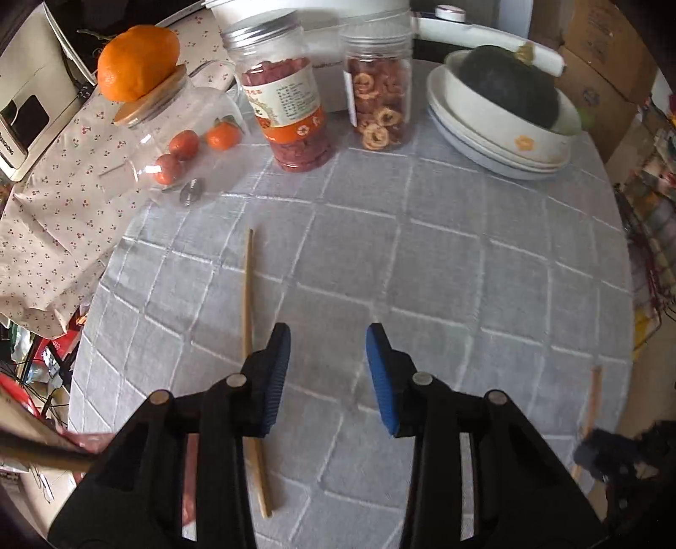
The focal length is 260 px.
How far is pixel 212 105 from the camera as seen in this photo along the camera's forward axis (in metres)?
0.199

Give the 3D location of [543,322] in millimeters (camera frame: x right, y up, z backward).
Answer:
(168, -44, -146)

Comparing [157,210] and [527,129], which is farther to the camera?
[157,210]

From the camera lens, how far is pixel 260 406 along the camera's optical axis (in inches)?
2.67

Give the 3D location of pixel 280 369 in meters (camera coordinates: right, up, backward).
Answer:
(-0.018, -0.040, -0.094)

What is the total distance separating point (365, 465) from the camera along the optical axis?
0.136 m

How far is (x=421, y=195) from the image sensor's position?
0.665 feet

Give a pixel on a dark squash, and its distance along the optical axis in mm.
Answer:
(508, 83), 124 mm

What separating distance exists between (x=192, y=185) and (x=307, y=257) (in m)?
0.172

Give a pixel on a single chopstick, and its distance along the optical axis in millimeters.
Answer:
[247, 296], 189 millimeters

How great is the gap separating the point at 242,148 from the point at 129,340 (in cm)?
24.2

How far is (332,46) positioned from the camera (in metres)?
0.150

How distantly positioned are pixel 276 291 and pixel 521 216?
22.1cm

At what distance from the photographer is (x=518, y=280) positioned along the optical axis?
0.162 metres

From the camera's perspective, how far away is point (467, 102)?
0.522ft

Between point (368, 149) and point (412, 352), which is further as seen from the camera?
point (368, 149)

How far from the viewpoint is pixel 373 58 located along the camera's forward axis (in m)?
0.147

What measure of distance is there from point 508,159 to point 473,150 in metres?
0.033

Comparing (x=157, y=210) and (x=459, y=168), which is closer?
(x=459, y=168)
